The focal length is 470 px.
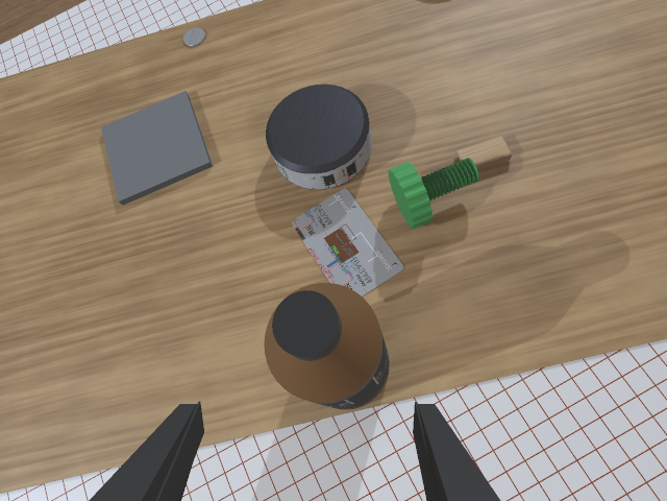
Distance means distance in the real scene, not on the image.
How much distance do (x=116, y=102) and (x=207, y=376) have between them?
29.1cm

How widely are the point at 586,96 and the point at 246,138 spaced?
28.9 centimetres

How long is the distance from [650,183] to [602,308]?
107mm

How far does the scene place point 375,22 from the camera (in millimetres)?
447

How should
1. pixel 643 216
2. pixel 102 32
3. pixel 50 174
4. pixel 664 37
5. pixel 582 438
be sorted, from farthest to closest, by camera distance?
pixel 102 32 → pixel 50 174 → pixel 664 37 → pixel 643 216 → pixel 582 438

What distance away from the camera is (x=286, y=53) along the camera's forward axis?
1.479 feet

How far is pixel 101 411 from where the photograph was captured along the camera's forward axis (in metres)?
0.353

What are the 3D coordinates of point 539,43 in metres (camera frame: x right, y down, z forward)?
(0.180, -0.181, 0.410)

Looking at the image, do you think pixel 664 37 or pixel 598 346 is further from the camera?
pixel 664 37

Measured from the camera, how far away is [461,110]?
0.398 m

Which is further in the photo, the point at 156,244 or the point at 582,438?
the point at 156,244

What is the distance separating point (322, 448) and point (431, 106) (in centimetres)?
28.7

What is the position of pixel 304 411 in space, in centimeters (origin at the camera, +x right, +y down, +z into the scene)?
(-2.0, 11.4, 33.0)

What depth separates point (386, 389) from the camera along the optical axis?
327 mm

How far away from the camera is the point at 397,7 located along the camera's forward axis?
1.474ft

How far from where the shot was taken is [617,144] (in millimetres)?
365

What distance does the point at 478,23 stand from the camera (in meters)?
0.428

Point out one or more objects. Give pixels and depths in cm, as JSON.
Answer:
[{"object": "can", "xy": [319, 136], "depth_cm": 36.9}, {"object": "tile", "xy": [155, 147], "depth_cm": 42.6}, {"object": "coin", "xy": [194, 37], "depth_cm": 47.5}, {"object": "card", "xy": [347, 244], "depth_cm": 37.0}, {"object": "block", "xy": [486, 152], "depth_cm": 36.9}, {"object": "bottle", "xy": [327, 347], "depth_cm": 20.5}]
